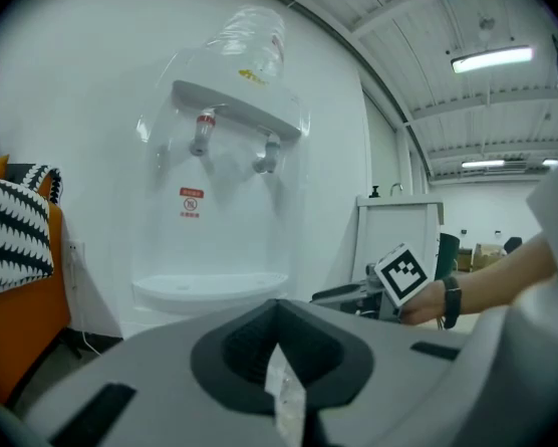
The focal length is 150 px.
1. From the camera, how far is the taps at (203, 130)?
~167 mm
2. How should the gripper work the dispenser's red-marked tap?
Gently, watching for hot water
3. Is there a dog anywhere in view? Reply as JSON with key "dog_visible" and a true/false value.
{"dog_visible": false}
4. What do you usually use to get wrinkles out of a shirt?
An iron
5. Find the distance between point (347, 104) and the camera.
~937 mm
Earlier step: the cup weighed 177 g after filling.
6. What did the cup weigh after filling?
177 g
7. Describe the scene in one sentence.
A wrist or gripper camera looks up at a white water dispenser against a white wall, with an orange seat and patterned cushion on the left and a person's arm by a gripper with a black-and-white marker on the right.
